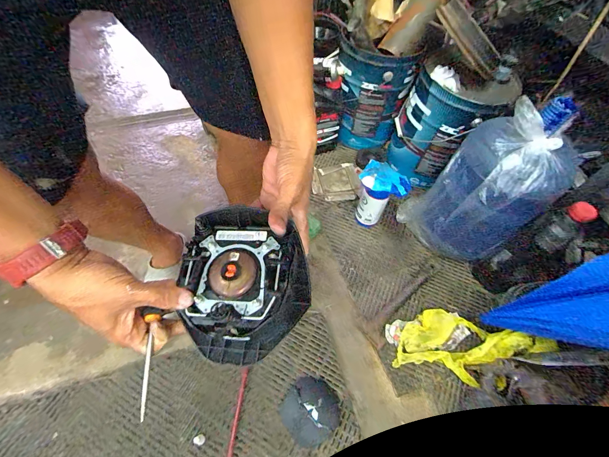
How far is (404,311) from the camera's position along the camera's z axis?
85.4 centimetres

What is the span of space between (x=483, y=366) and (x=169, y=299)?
77.9 cm

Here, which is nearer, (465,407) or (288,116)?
(288,116)

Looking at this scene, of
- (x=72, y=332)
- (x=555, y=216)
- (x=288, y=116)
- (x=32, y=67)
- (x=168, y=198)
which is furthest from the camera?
(x=168, y=198)

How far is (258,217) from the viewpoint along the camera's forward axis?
37.8 centimetres

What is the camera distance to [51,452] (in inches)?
24.65

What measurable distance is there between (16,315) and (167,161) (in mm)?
665

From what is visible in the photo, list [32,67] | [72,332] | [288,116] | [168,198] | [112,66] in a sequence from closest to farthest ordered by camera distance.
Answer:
[288,116]
[32,67]
[72,332]
[168,198]
[112,66]

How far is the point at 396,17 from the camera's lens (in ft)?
3.100

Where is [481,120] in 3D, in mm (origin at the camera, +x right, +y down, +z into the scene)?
(519, -318, 858)

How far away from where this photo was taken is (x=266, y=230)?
370 millimetres

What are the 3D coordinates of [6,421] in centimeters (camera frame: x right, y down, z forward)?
(-67.0, 43.3, 65.6)

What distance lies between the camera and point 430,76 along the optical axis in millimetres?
869

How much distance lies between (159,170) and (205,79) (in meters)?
0.772

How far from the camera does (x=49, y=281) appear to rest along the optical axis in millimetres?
275

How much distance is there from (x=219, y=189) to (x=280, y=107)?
814mm

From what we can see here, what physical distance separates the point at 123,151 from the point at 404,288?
117.4 centimetres

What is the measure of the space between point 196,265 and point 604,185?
1112 millimetres

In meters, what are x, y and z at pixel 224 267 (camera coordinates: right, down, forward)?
(-0.093, 0.045, 0.342)

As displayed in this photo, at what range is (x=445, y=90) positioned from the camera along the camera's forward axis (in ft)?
2.818

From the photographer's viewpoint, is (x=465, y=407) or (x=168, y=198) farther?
(x=168, y=198)

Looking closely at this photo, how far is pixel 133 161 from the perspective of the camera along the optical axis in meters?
1.129

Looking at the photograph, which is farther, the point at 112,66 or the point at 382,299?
the point at 112,66
